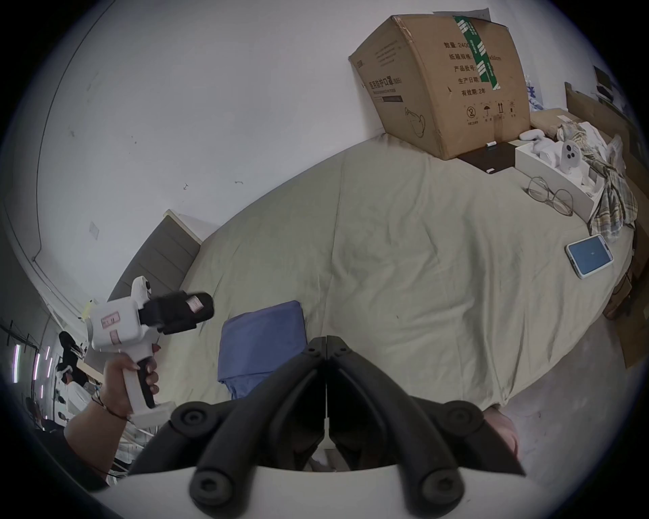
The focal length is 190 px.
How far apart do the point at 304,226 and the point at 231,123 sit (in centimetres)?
80.7

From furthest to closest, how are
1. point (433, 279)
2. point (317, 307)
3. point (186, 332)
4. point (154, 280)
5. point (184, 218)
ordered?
1. point (184, 218)
2. point (154, 280)
3. point (186, 332)
4. point (317, 307)
5. point (433, 279)

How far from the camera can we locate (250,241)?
0.750 metres

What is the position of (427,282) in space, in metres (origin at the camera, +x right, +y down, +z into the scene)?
(0.174, 0.038, 0.295)

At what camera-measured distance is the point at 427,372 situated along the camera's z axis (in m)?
0.209

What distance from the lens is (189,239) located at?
1.178m

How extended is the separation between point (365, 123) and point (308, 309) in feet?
3.401

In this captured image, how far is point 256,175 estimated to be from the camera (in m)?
1.042

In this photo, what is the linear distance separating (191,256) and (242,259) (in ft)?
2.539

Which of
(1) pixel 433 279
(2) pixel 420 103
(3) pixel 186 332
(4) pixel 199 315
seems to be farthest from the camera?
(3) pixel 186 332

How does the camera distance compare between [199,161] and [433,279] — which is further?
[199,161]

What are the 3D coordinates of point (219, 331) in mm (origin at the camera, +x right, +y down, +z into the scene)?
(-306, 209, 481)

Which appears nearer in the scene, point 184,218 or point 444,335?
point 444,335

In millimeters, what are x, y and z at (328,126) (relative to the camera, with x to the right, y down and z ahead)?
(25, -729, 891)

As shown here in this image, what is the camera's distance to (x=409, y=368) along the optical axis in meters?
0.225

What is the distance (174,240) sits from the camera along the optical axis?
104.8cm

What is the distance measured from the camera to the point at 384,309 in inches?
12.01

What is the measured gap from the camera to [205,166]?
943mm

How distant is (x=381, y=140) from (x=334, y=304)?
0.875 meters

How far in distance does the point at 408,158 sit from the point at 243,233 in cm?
77.8

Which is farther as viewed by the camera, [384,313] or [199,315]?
[384,313]

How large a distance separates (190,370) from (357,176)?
87.7 centimetres

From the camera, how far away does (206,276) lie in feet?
2.574
